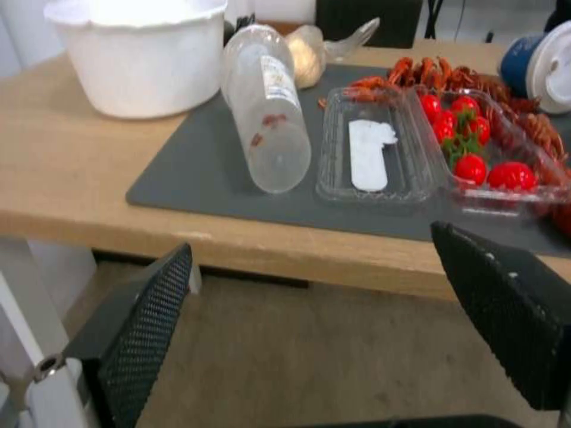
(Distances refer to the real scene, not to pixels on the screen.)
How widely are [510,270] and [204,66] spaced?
379 millimetres

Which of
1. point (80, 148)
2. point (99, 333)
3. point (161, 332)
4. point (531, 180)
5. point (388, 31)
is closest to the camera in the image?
point (99, 333)

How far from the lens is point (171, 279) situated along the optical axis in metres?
0.103

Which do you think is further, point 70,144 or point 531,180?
point 70,144

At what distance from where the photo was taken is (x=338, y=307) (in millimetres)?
1144

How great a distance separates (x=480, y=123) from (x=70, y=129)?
48.6cm

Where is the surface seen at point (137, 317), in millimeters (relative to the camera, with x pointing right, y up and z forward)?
(-42, -21, 82)

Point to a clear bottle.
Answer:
[269, 107]

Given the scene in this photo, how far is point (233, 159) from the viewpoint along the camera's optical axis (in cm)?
31.3

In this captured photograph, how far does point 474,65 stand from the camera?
0.581 m

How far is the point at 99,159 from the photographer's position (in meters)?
0.315

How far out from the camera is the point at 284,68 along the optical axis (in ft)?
0.962

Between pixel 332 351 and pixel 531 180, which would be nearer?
pixel 531 180

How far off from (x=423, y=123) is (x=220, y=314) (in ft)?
3.132

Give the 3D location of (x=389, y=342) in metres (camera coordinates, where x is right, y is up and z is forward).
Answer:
(0.391, -0.346, 1.062)

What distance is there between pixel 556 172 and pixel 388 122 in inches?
6.58

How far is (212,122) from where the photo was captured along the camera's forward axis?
374mm

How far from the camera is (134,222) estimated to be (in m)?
0.246
